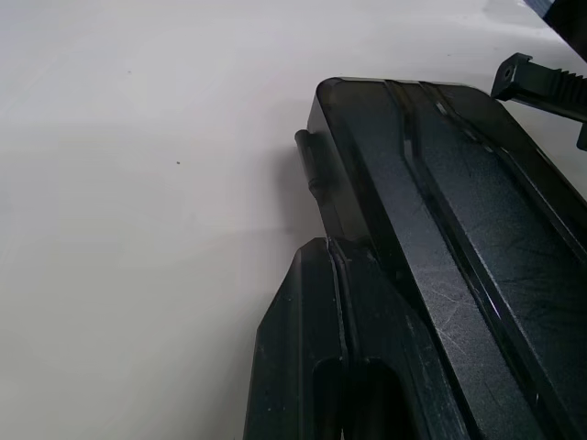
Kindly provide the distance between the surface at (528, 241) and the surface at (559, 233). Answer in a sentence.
The distance separating the surface at (528, 241) and the surface at (559, 233) is roughly 0.012 meters.

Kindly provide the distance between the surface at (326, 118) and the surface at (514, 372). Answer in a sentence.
The distance separating the surface at (326, 118) and the surface at (514, 372) is roughly 0.086 meters.

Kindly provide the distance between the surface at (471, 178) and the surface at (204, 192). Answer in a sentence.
The distance separating the surface at (471, 178) and the surface at (204, 192) is roughly 0.086 meters.

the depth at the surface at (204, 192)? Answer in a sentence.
Measured from the camera, the surface at (204, 192) is 0.126 meters away.

